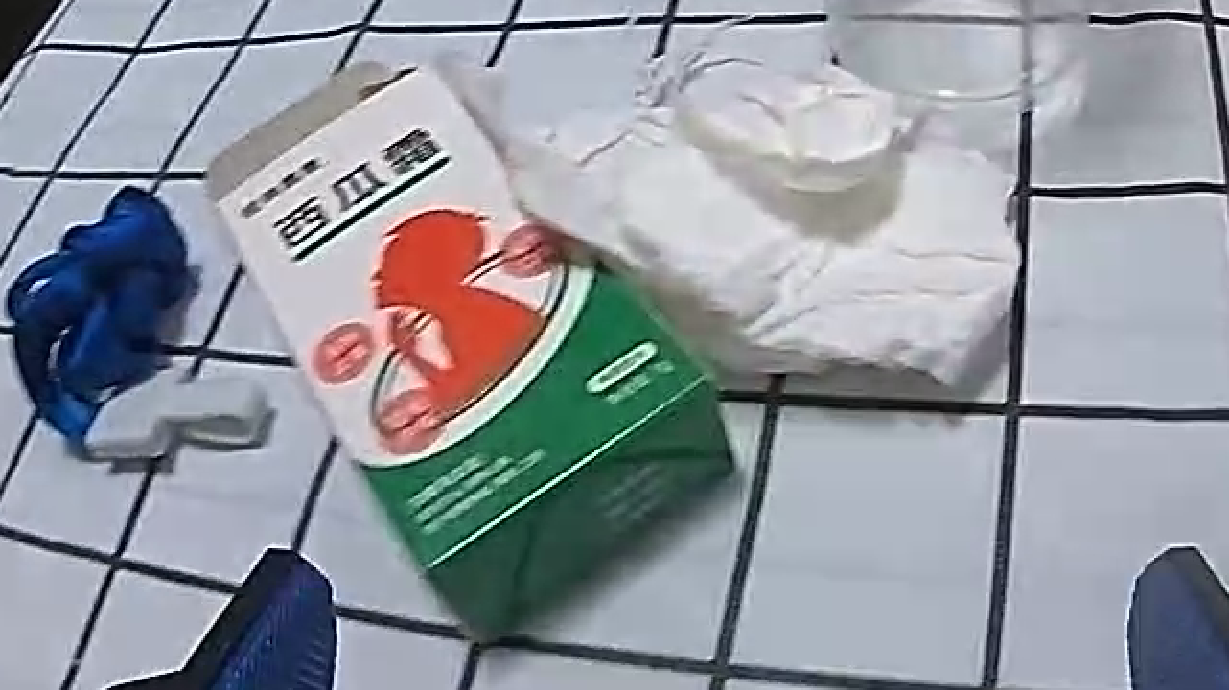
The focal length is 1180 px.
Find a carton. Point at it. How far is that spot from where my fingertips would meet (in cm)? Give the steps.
Where the fingertips would meet: pixel (740, 613), depth ≈ 12.9 cm
Carton: pixel (478, 342), depth ≈ 17.8 cm
Forward = object depth - fingertip depth = 17.8 - 12.9 = 4.9 cm
Right of the fingertips ≈ -4.0 cm
Down from the fingertips ≈ -2.8 cm
Distance = √(forward² + right² + down²) = √(4.9² + (-4.0)² + (-2.8)²) = 6.9 cm
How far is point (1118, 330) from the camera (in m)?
0.190
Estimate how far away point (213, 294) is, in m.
0.231
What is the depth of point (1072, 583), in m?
0.166
